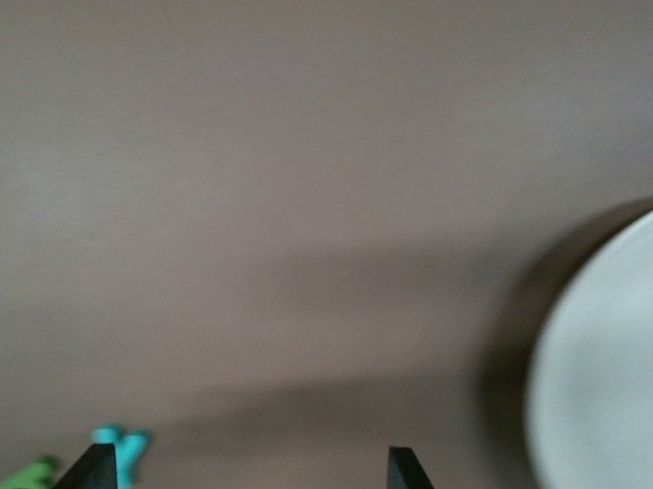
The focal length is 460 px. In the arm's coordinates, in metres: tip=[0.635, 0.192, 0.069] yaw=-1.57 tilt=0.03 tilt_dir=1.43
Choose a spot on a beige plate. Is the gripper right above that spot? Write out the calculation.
Beige plate: at (608, 395)
Spot straight below the gripper: (268, 389)
Offset right in the picture ≈ 0.168 m
Offset up in the picture ≈ -0.002 m
Picture right, in the arm's axes = (cos(yaw), sin(yaw)) = (cos(-1.57), sin(-1.57)) = (0.001, -1.000)
Picture up, in the arm's axes = (-sin(yaw), cos(yaw)) = (1.000, 0.001)
Move = offset right · picture right + offset up · picture up = 0.168 · (0.001, -1.000) + (-0.002) · (1.000, 0.001) = (-0.002, -0.168) m
New position = tip + move = (0.635, 0.192) + (-0.002, -0.168) = (0.633, 0.024) m
Distance to move = √((-0.002)² + (-0.168)²) = 0.168 m
Lined up (within 0.02 m)? 0.168 ≥ 0.02, so no
